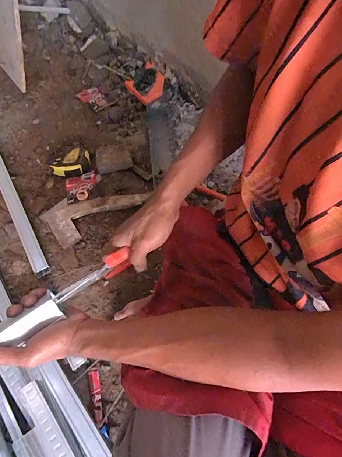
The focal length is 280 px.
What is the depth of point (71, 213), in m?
0.739
